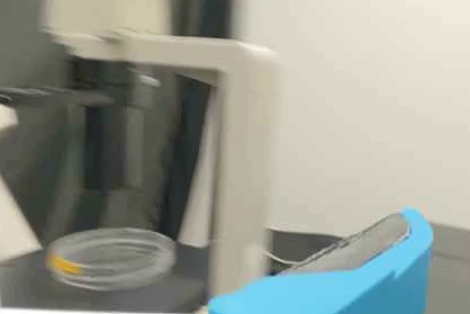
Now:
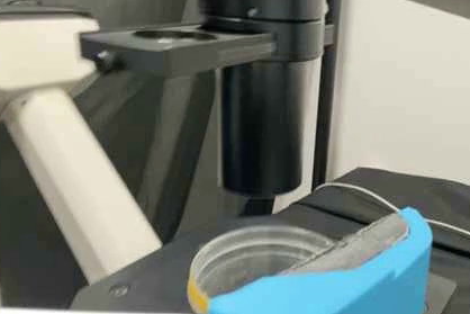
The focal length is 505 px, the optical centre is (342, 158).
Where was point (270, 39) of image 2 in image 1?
[109, 93]
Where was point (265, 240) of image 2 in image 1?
[115, 238]
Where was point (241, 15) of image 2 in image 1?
[88, 81]
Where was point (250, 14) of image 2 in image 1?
[94, 80]
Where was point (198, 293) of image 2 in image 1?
[59, 258]
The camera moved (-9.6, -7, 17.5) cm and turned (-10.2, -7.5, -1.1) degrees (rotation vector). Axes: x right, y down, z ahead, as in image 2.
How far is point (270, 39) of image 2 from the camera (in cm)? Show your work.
Same point in image 1: (109, 93)
Lens distortion: small
Corrected for the turn = (109, 93) rotated by (10.2, 7.5, 1.1) degrees = (180, 0)
Parallax in x = 180 - 270 = -90 px
Pixels from centre = 180 - 342 = -162 px
Depth = (focal length * move right - pixels from centre * move ahead) / parallax = (505 * (-9.6) - (-162) * 17.5) / (-90) = (-4848 - (-2835)) / (-90) = -2013 / (-90) = 22.4 cm
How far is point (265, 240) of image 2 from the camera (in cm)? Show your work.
Same point in image 1: (115, 238)
Lens distortion: small
Corrected for the turn = (115, 238) rotated by (10.2, 7.5, 1.1) degrees = (192, 142)
Parallax in y = 142 - 240 = -98 px
Pixels from centre = 142 - 158 = -16 px
Depth = (focal length * move down - pixels from centre * move ahead) / parallax = (505 * (-7) - (-16) * 17.5) / (-98) = (-3535 - (-280)) / (-98) = -3255 / (-98) = 33.2 cm
